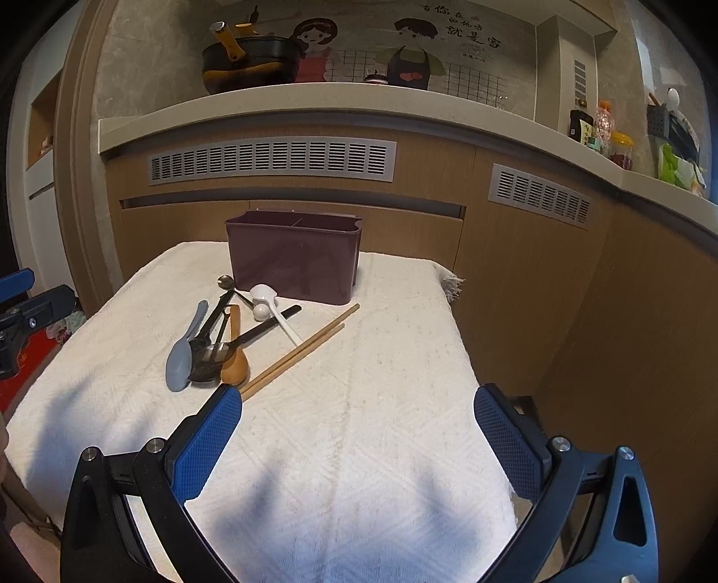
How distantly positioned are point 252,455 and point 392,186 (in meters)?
0.48

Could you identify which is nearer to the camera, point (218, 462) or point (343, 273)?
point (218, 462)

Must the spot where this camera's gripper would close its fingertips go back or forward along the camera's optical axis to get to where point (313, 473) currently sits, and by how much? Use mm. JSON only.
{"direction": "forward", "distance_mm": 45}

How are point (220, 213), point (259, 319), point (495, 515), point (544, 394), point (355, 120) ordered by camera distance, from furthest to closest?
1. point (544, 394)
2. point (220, 213)
3. point (355, 120)
4. point (259, 319)
5. point (495, 515)

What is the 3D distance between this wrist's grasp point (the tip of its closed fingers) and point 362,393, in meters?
0.13

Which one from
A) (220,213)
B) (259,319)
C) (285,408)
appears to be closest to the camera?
(285,408)

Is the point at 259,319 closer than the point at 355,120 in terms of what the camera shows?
Yes

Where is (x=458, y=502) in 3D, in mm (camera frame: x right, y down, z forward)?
(74, 147, 155)

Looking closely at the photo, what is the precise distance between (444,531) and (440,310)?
29.2cm

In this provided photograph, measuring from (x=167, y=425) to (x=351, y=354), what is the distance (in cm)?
20.1

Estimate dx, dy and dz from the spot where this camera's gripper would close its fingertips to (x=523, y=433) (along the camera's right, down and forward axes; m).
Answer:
(0.051, 0.004, -0.061)

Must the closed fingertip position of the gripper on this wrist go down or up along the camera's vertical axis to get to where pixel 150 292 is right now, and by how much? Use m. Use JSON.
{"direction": "up", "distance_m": 0.056}

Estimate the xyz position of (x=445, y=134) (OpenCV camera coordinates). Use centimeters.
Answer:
(16.2, -31.3, 42.1)

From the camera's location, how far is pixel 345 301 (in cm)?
37.5

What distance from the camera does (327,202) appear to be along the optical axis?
0.52 metres

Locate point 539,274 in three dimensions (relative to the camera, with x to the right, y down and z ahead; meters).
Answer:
(0.424, -0.069, 0.541)

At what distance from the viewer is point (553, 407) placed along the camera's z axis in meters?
0.63

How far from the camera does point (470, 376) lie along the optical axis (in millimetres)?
272

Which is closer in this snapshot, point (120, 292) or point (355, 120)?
point (120, 292)

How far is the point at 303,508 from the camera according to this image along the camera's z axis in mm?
149

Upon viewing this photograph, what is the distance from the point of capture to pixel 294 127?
434 millimetres

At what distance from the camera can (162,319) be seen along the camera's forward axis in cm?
30.5

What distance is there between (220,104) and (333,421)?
1.878 feet

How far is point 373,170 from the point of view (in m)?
0.47

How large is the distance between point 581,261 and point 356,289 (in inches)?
22.27

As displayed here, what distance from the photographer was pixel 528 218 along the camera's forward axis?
0.48 meters

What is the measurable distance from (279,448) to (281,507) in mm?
50
